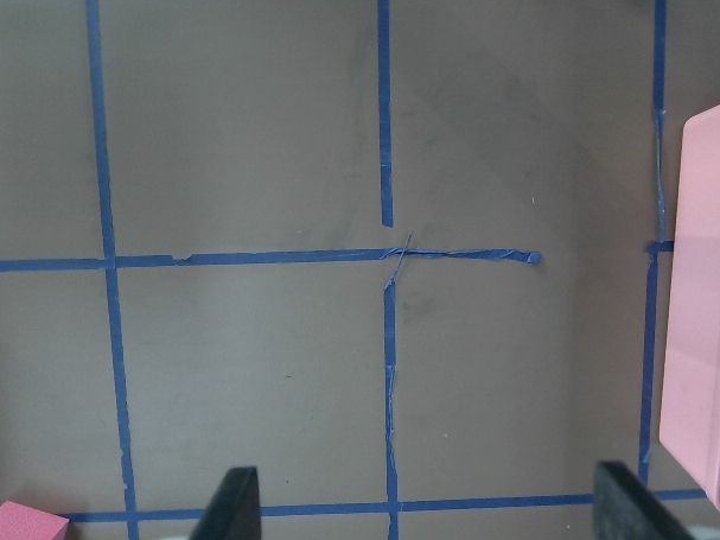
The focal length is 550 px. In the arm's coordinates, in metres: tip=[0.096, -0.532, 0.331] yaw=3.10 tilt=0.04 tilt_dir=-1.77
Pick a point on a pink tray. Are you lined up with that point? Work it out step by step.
Pink tray: at (709, 398)
Where the gripper would land: (396, 317)
Offset right in the image ~ 0.238 m
Offset up in the image ~ -0.056 m
Image right, in the arm's axes = (cos(yaw), sin(yaw)) = (cos(3.10), sin(3.10)) = (-0.999, 0.042)
Image up, in the arm's axes = (-sin(yaw), cos(yaw)) = (-0.042, -0.999)
Move = offset right * image right + offset up * image up = 0.238 * (-0.999, 0.042) + (-0.056) * (-0.042, -0.999) = (-0.235, 0.066) m
Goal = tip + move = (0.096, -0.532) + (-0.235, 0.066) = (-0.139, -0.466) m
Distance to move = sqrt((-0.235)**2 + 0.066**2) = 0.244 m
Lined up (within 0.02 m)? 0.244 >= 0.02, so no
